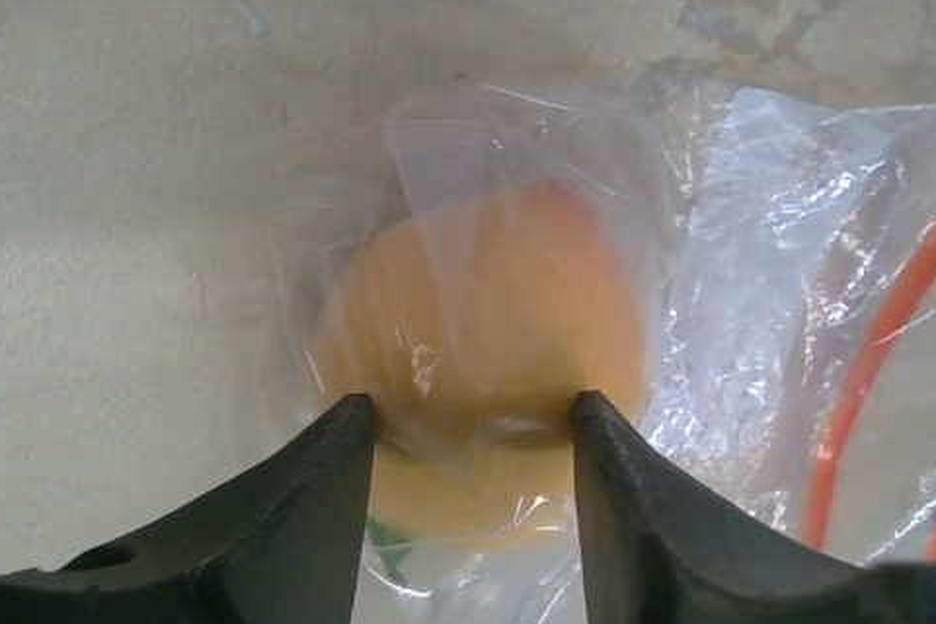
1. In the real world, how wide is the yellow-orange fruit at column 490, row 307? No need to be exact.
2 in
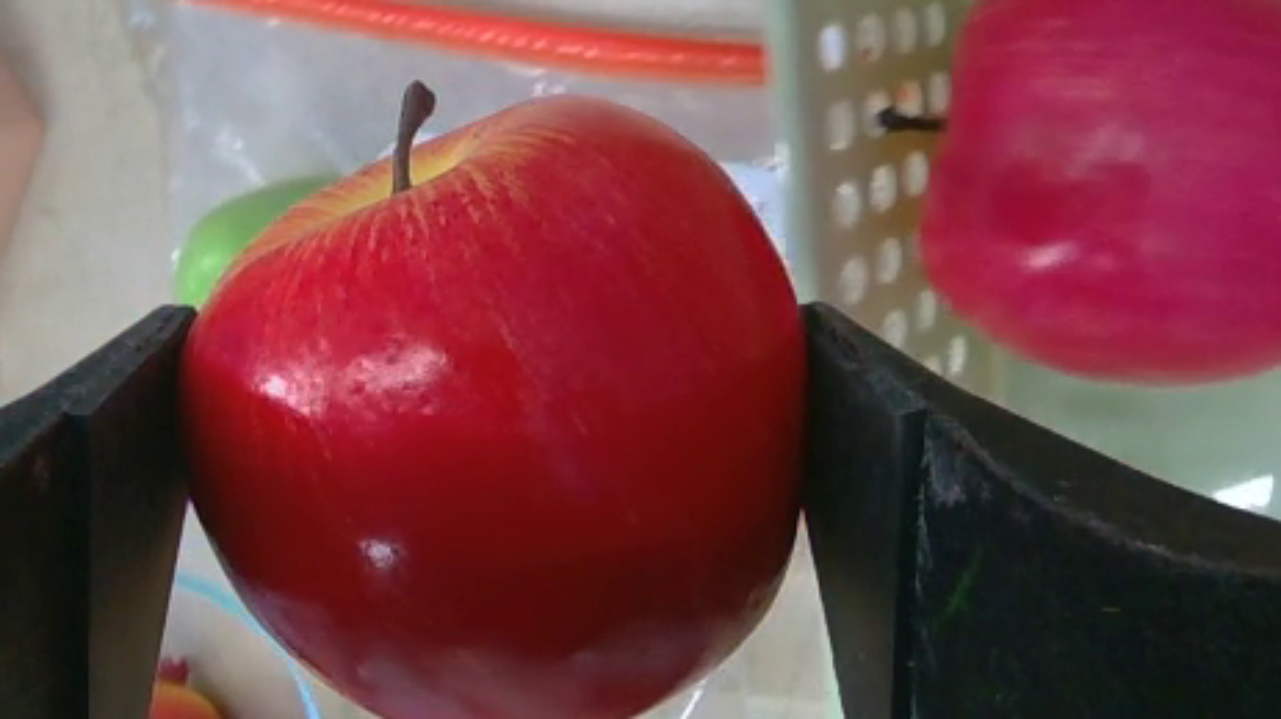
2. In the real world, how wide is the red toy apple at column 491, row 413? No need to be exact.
3 in
